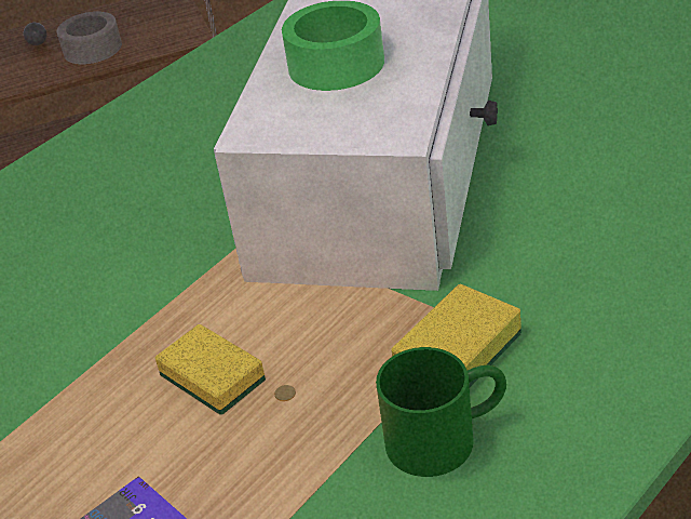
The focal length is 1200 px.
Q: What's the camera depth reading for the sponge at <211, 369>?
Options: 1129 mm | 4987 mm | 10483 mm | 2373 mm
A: 1129 mm
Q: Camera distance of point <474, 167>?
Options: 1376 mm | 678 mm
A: 1376 mm
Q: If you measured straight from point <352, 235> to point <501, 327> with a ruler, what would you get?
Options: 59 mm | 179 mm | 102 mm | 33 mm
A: 179 mm
